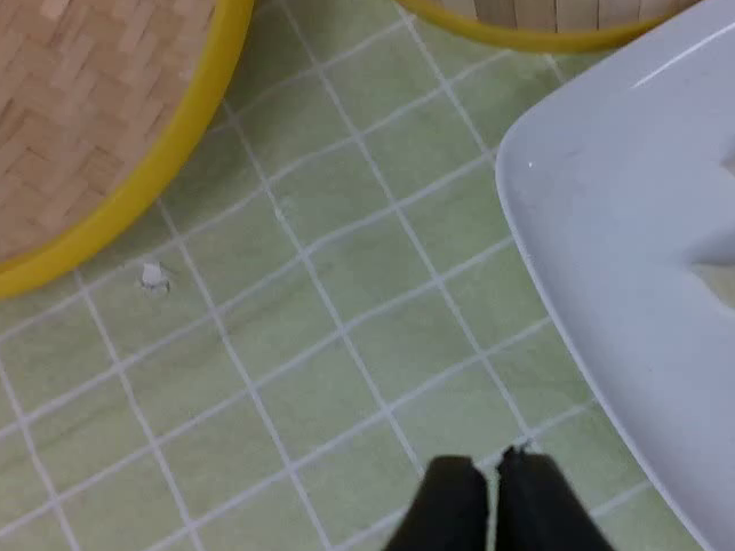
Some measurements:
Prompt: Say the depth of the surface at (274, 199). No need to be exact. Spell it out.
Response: forty-eight centimetres

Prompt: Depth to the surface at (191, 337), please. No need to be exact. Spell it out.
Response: forty-seven centimetres

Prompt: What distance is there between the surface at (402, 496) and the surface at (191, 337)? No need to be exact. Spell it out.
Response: twelve centimetres

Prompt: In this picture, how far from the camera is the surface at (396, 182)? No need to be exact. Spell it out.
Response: forty-seven centimetres

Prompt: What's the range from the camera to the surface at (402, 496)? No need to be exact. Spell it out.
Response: forty-three centimetres

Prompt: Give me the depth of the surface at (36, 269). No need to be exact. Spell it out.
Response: forty-three centimetres

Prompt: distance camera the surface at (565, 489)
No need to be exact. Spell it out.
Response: ten centimetres

